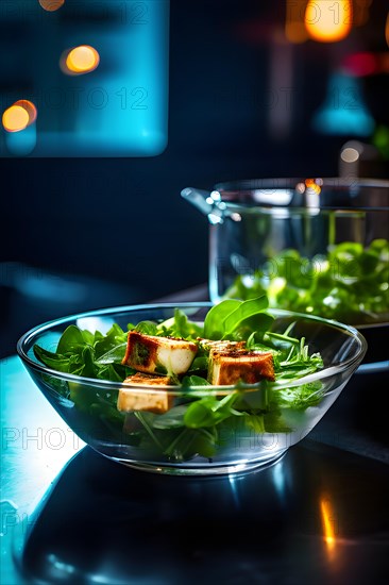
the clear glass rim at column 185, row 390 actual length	18.2 cm
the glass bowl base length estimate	9.6 cm
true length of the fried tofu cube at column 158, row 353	3.7 cm
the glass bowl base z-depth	67.2 cm
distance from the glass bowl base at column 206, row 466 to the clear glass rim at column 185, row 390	6.1 cm
